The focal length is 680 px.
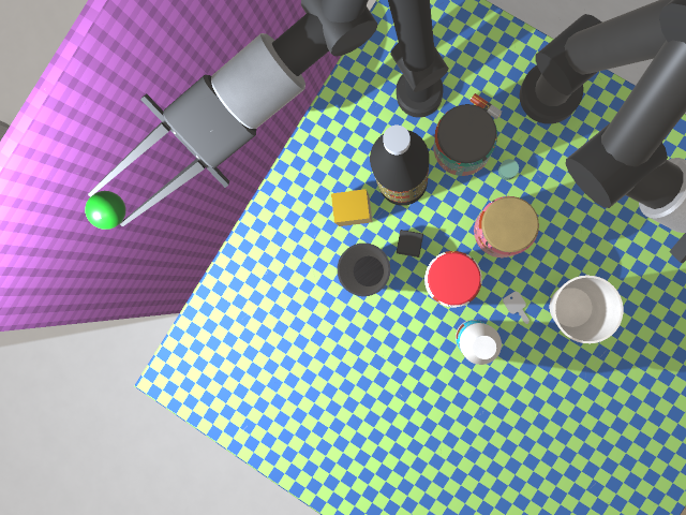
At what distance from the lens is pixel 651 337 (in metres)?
1.00

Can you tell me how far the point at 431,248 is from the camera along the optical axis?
104.1 centimetres

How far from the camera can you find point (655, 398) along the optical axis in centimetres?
99.4

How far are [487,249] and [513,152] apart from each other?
0.17 metres

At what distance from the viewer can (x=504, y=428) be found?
3.336 ft

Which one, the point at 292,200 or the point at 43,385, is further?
the point at 43,385

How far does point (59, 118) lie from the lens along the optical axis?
0.84 m

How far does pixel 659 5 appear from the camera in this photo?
0.61 metres

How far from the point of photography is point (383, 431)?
103.7 cm

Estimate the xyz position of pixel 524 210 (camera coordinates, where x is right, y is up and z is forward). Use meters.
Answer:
(0.247, 0.063, 0.920)

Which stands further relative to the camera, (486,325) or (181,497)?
(181,497)

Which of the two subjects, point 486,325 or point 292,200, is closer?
point 486,325

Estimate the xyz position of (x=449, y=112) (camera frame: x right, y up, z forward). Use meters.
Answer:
(0.148, 0.202, 0.943)

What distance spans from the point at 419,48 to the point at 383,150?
4.91 inches

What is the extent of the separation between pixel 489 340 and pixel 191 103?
1.506 feet

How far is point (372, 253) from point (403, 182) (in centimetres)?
18.9

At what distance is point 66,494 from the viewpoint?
6.659 ft
